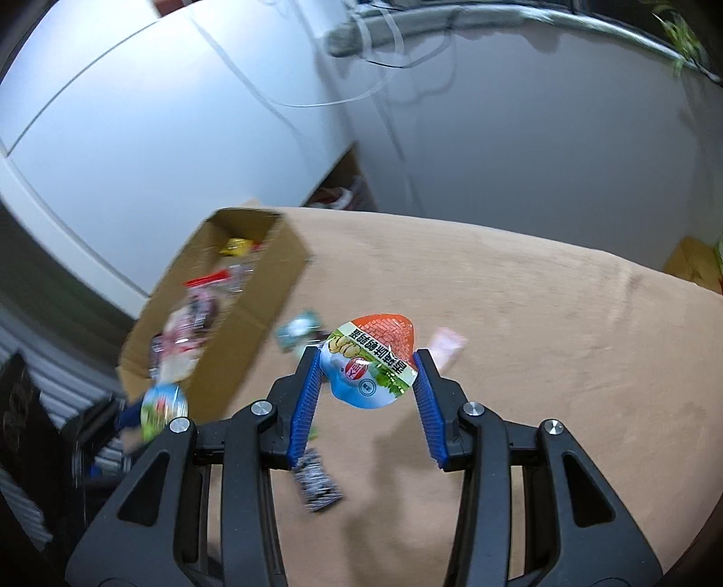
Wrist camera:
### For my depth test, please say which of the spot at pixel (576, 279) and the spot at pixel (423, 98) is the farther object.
The spot at pixel (423, 98).

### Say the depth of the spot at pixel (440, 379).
3.8 inches.

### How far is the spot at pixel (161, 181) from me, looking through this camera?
12.8 inches.

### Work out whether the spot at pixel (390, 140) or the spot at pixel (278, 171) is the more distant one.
The spot at pixel (390, 140).

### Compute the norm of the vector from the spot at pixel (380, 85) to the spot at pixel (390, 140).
6.3 inches.

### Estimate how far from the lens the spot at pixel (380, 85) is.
20.5 inches.

